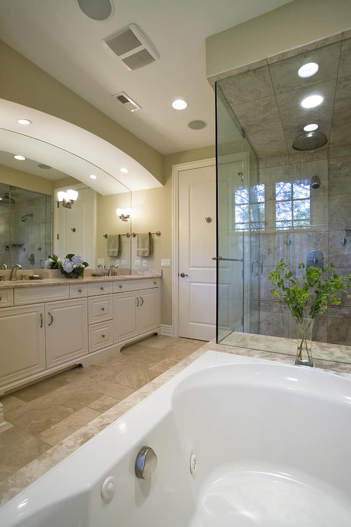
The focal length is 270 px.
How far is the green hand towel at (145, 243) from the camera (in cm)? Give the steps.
Endpoints: (144, 232), (144, 257)
Real size: about 36.2 cm
Size in the image = 257 - 232 = 25 px
Distance = focal length * real size / size in the image = 270 * 36.2 / 25 = 391.0 cm
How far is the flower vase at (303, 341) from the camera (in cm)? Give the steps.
Endpoints: (304, 316), (304, 365)
Real size: about 25.0 cm
Size in the image = 365 - 316 = 49 px
Distance = focal length * real size / size in the image = 270 * 25.0 / 49 = 137.8 cm
